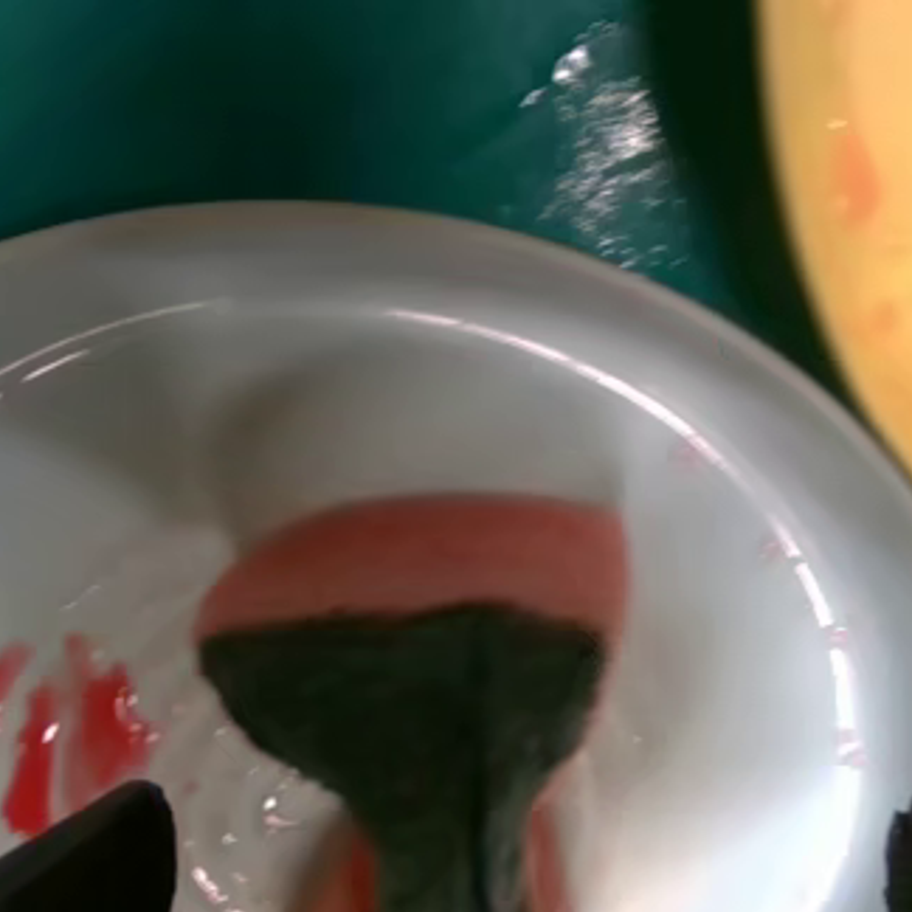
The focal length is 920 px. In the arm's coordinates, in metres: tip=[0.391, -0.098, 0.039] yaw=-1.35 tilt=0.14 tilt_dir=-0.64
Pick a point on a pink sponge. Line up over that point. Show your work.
Pink sponge: pixel (434, 702)
Going straight down, the gripper lands at: (517, 771)
Offset right in the image ≈ -0.009 m
Offset up in the image ≈ 0.010 m
Image right, in the arm's axes = (cos(yaw), sin(yaw)) = (cos(-1.35), sin(-1.35)) = (0.219, -0.976)
Image up, in the arm's axes = (-sin(yaw), cos(yaw)) = (0.976, 0.219)
Move = offset right × image right + offset up × image up = -0.009 × (0.219, -0.976) + 0.010 × (0.976, 0.219) = (0.008, 0.011) m
Goal = tip + move = (0.391, -0.098) + (0.008, 0.011) = (0.399, -0.087) m
Length of the move = √(0.008² + 0.011²) = 0.014 m
Lined up before moving (within 0.02 m)? 0.014 < 0.02, so yes
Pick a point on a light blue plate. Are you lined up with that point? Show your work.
Light blue plate: pixel (814, 702)
Going straight down, the gripper lands at: (517, 771)
Offset right in the image ≈ 0.049 m
Offset up in the image ≈ -0.013 m (as if seen from straight overhead; perspective puts the point's pixel above the landing spot)
Image right, in the arm's axes = (cos(yaw), sin(yaw)) = (cos(-1.35), sin(-1.35)) = (0.219, -0.976)
Image up, in the arm's axes = (-sin(yaw), cos(yaw)) = (0.976, 0.219)
Move = offset right × image right + offset up × image up = 0.049 × (0.219, -0.976) + (-0.013) × (0.976, 0.219) = (-0.002, -0.051) m
Goal = tip + move = (0.391, -0.098) + (-0.002, -0.051) = (0.389, -0.149) m
Length of the move = √((-0.002)² + (-0.051)²) = 0.051 m
Lined up (within 0.02 m)? 0.051 ≥ 0.02, so no
